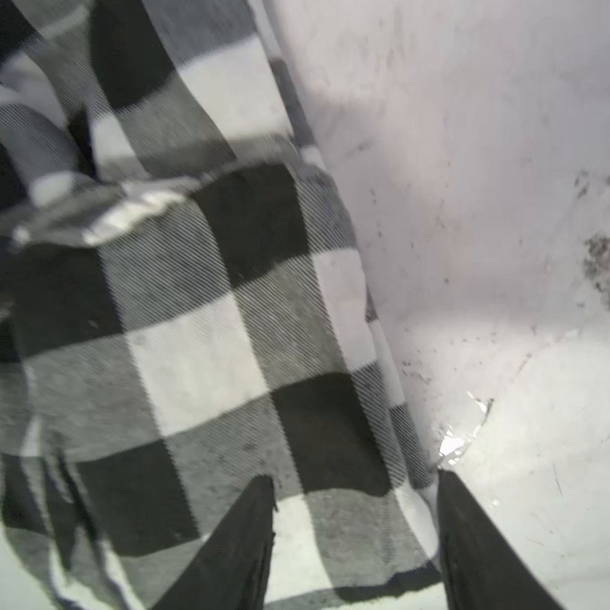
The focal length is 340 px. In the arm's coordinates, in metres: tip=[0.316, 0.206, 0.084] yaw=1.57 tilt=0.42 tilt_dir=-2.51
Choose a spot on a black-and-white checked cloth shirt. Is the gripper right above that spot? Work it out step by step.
Black-and-white checked cloth shirt: pixel (181, 363)
Where the gripper would land: (367, 438)
Offset right in the image: about -0.066 m
Offset up in the image: about 0.024 m
Image right, in the arm's axes = (cos(yaw), sin(yaw)) = (cos(1.57), sin(1.57)) = (0.001, 1.000)
Image up, in the arm's axes = (-sin(yaw), cos(yaw)) = (-1.000, 0.001)
Move = offset right * image right + offset up * image up = -0.066 * (0.001, 1.000) + 0.024 * (-1.000, 0.001) = (-0.024, -0.066) m
Target = tip + move = (0.316, 0.206) + (-0.024, -0.066) = (0.292, 0.140) m
Distance to move = sqrt((-0.024)^2 + (-0.066)^2) = 0.070 m
Lined up (within 0.02 m)? 0.070 >= 0.02, so no
